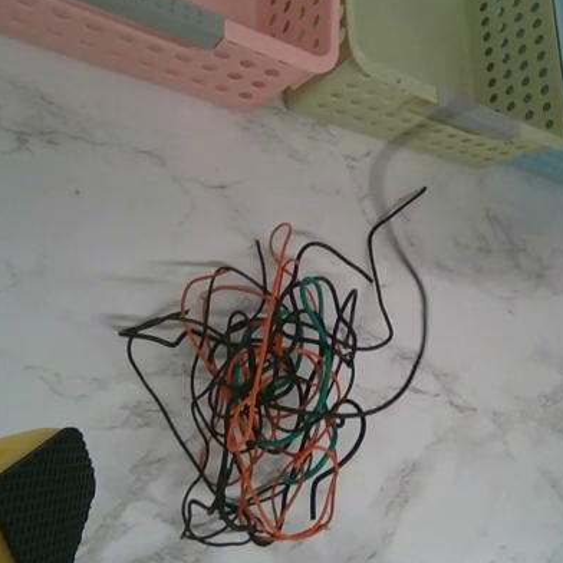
**Is the pale green basket at 448,68 currently left of the gripper?**
Nope.

**Would moving the gripper ahead by 0.26 m carry its fingertips past the pale green basket at 448,68?**
Nope.

